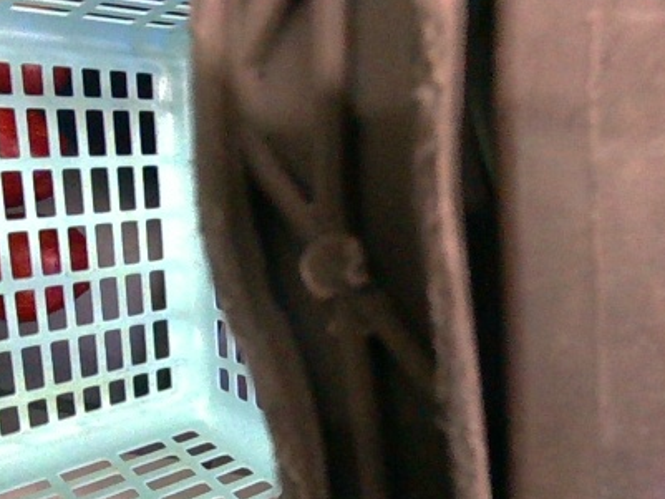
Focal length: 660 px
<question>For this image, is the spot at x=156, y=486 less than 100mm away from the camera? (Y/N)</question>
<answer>N</answer>
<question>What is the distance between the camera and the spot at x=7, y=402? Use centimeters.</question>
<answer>31.0cm</answer>
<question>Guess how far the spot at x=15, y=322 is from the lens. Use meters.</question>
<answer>0.309m</answer>
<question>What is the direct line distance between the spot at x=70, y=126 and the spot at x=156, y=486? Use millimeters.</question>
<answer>174mm</answer>
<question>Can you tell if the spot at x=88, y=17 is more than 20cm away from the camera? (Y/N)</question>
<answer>Y</answer>
